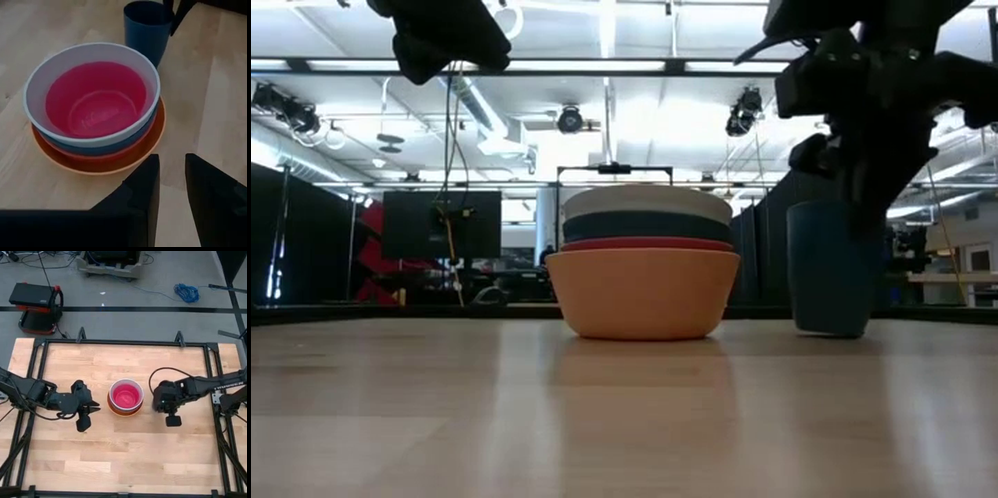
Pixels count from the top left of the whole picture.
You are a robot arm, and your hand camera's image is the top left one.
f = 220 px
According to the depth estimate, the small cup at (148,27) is 0.319 m from the camera.
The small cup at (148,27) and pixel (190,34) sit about 0.212 m from each other.
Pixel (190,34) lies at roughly 0.486 m from the camera.
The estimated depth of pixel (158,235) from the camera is 0.275 m.
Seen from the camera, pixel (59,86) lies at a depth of 0.296 m.
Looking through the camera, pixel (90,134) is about 0.303 m away.
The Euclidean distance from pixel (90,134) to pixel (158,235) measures 0.155 m.
